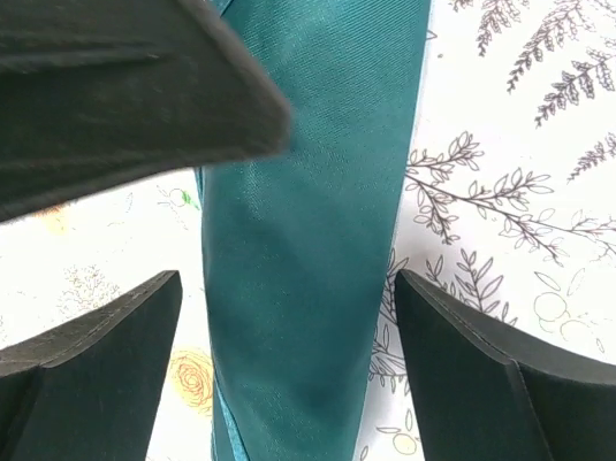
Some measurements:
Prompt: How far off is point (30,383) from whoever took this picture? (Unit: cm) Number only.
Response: 6.4

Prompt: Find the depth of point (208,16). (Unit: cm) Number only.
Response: 7.6

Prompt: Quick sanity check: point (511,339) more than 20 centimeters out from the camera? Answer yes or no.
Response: No.

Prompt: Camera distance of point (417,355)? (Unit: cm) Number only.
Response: 12.6

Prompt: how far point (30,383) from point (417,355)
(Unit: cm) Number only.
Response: 9.5

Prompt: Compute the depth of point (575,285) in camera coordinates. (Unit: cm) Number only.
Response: 13.7

